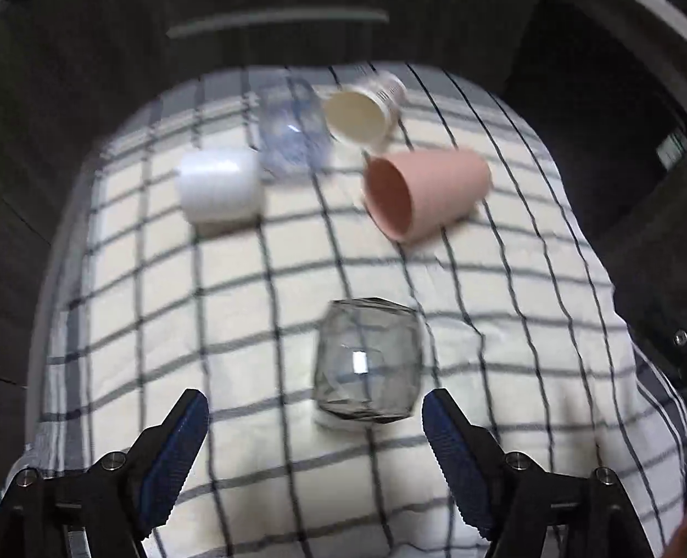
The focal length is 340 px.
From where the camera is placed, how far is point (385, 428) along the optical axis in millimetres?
224

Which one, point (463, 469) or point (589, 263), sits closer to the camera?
point (463, 469)

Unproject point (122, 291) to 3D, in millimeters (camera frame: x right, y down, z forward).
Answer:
(-193, 8, 250)

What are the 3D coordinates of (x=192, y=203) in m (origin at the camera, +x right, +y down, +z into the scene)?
(-0.117, -0.061, 0.242)

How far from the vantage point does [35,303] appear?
591 mm

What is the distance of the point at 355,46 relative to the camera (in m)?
0.773

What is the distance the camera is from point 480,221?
316 mm

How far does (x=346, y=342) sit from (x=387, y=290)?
4.71 inches

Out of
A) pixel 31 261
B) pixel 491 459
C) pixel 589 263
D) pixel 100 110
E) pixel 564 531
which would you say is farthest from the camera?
pixel 100 110

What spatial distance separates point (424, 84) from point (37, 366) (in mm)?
1026

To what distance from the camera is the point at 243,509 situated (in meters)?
0.186

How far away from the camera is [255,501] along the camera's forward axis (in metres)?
0.190

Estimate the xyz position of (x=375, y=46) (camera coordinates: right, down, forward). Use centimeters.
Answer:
(10.2, -65.1, 77.7)

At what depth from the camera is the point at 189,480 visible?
0.192 meters

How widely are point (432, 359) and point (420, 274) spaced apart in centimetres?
7.4

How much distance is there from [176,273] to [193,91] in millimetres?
292

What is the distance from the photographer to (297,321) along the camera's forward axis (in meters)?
0.254

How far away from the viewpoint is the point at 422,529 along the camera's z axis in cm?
19.1

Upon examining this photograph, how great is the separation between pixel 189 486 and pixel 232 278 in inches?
6.60

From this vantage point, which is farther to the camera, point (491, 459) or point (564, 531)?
point (564, 531)

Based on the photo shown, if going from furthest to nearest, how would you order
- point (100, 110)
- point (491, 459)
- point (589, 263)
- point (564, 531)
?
1. point (100, 110)
2. point (589, 263)
3. point (564, 531)
4. point (491, 459)

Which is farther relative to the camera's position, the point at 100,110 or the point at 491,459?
the point at 100,110

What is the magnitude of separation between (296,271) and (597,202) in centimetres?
71.1
